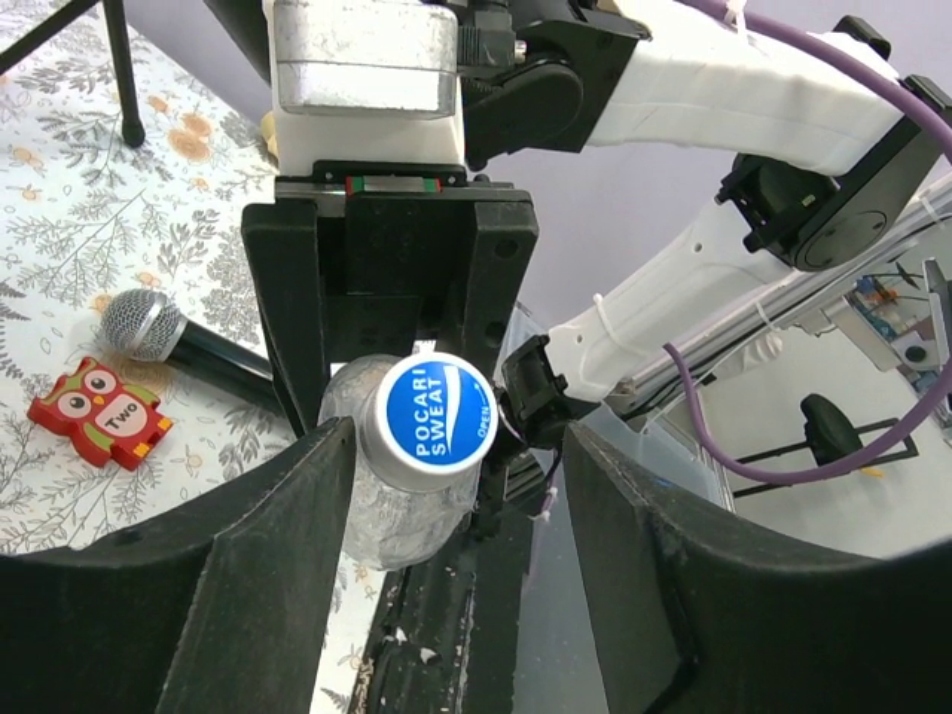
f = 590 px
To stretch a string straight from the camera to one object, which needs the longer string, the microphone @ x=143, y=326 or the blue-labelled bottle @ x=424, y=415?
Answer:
the microphone
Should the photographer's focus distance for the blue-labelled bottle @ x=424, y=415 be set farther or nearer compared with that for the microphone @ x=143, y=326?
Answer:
nearer
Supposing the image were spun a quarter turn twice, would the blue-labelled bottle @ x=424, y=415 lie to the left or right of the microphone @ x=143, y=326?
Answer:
left
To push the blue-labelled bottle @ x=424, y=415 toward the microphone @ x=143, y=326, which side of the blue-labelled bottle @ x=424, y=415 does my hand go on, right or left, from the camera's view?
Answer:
right
